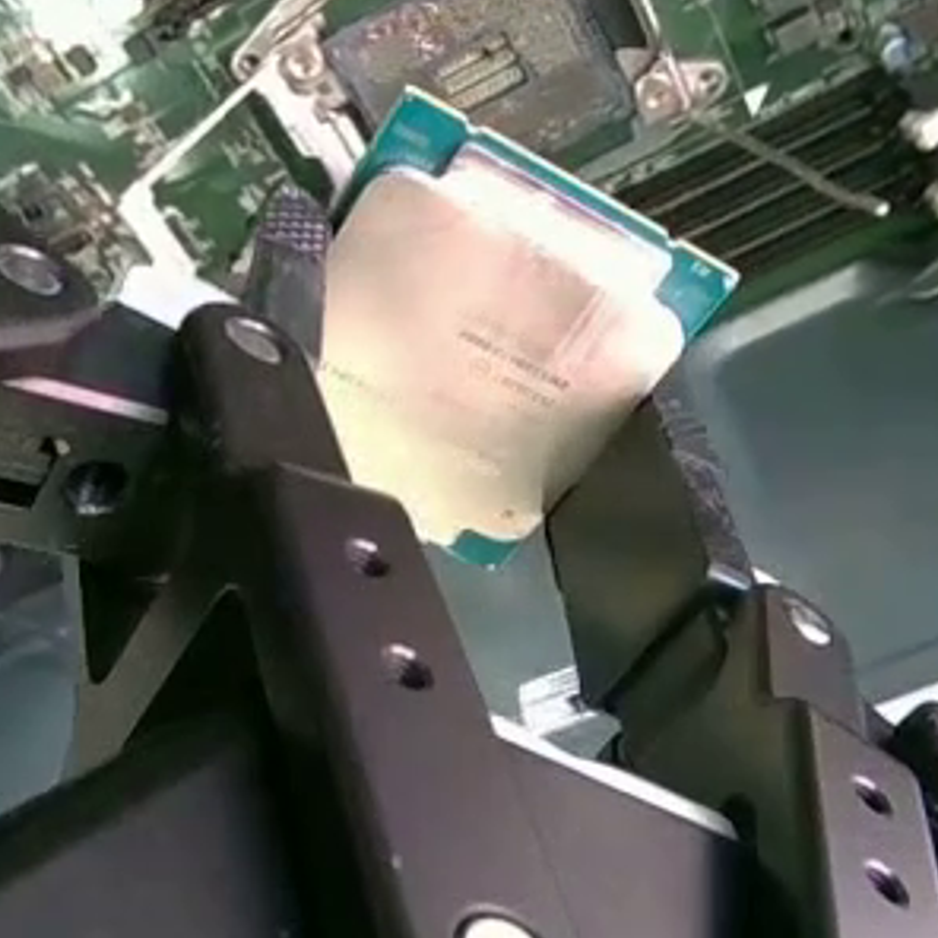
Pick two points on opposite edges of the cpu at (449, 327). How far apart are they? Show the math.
Real size ≈ 4.0 cm
Edges: (327, 256), (617, 425)
Size in pixels = √((617 - 327)² + (425 - 256)²) = 336 px
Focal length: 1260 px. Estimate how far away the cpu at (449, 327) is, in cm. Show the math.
Distance = focal length × real size / size in pixels = 1260 × 4.0 / 336 = 15.0 cm
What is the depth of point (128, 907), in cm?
6.4
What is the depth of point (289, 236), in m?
0.137
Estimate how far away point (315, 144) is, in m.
0.299
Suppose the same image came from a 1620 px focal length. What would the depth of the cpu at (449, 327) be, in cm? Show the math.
Distance = focal length × real size / size in pixels = 1620 × 4.0 / 336 = 19.3 cm
